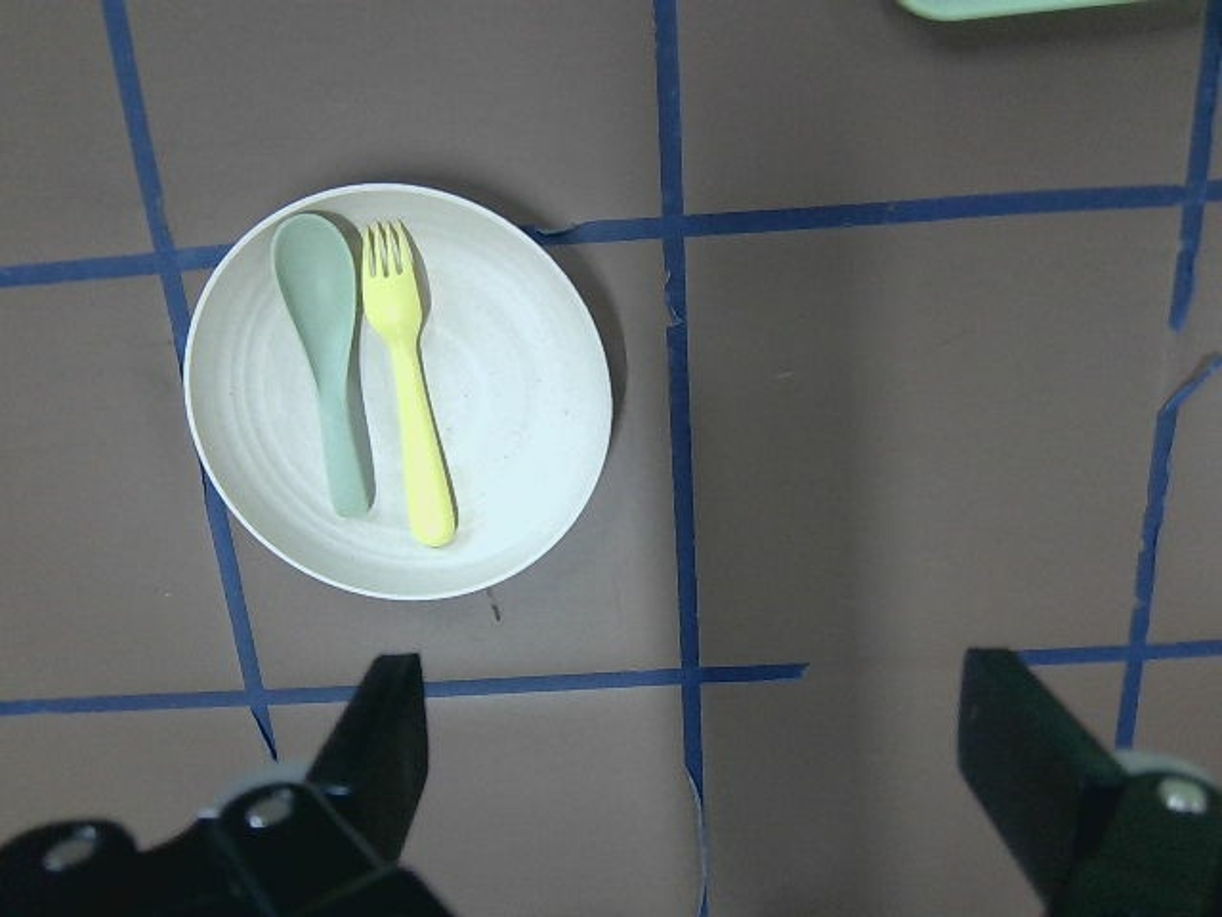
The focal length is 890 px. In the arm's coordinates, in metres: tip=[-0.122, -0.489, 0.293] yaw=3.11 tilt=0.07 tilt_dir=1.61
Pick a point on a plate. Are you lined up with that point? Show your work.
Plate: at (518, 383)
Going straight down, the gripper lands at: (660, 374)
Offset right in the image ≈ -0.069 m
Offset up in the image ≈ -0.003 m
Image right, in the arm's axes = (cos(yaw), sin(yaw)) = (cos(3.11), sin(3.11)) = (-1.000, 0.032)
Image up, in the arm's axes = (-sin(yaw), cos(yaw)) = (-0.032, -1.000)
Move = offset right × image right + offset up × image up = -0.069 × (-1.000, 0.032) + (-0.003) × (-0.032, -1.000) = (0.069, 0.001) m
Goal = tip + move = (-0.122, -0.489) + (0.069, 0.001) = (-0.053, -0.488) m
Length of the move = √(0.069² + 0.001²) = 0.069 m
Lined up (within 0.02 m)? 0.069 ≥ 0.02, so no
